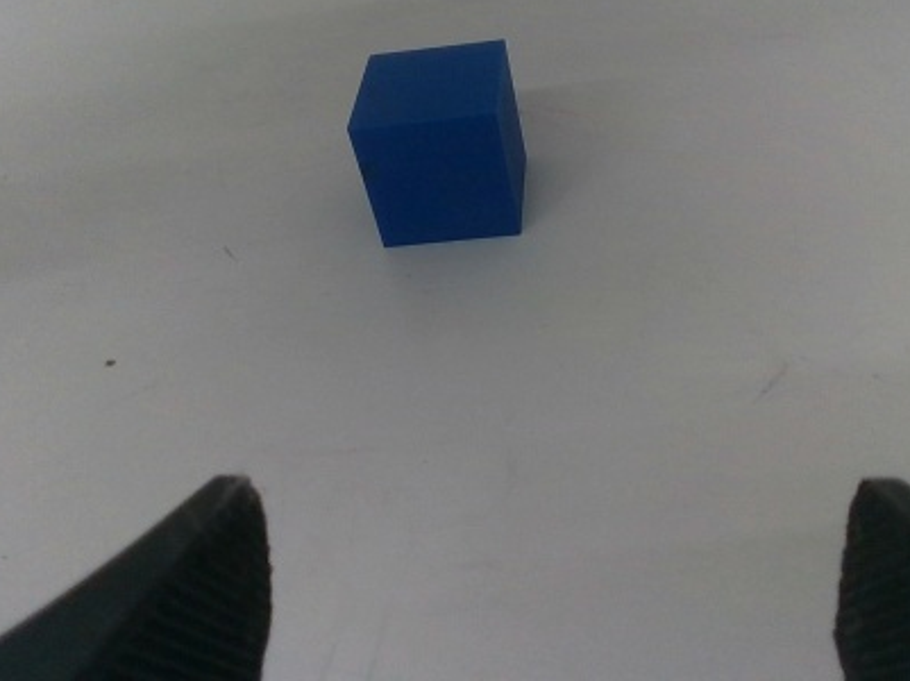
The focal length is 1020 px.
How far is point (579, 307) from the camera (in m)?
0.33
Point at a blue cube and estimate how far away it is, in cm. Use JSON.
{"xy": [434, 116], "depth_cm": 33.3}
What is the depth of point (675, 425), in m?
0.28
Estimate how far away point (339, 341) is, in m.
0.33
